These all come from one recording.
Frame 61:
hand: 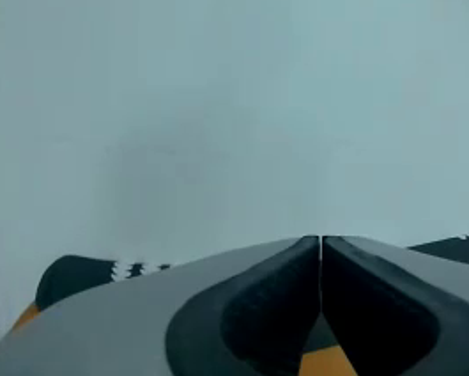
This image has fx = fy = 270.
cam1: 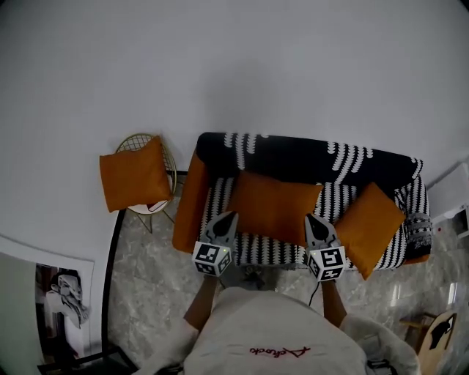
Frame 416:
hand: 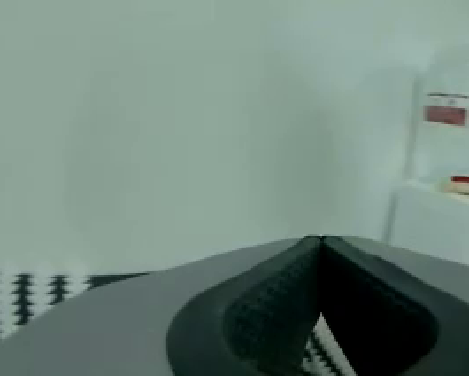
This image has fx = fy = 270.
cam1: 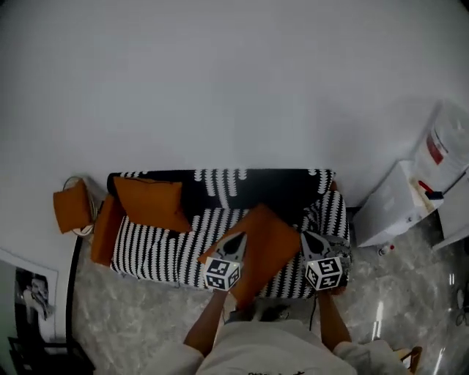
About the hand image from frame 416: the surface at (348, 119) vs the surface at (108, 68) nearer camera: The surface at (108, 68).
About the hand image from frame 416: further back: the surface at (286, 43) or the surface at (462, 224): The surface at (462, 224).
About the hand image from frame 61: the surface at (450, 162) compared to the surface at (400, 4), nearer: The surface at (400, 4).
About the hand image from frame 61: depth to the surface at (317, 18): 65.6 centimeters.
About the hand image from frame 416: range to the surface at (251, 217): 64.2 centimeters.
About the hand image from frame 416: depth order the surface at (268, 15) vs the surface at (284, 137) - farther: The surface at (284, 137).
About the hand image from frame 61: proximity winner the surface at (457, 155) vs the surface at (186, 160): The surface at (186, 160).
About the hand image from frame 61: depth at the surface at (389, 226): 86.2 centimeters.
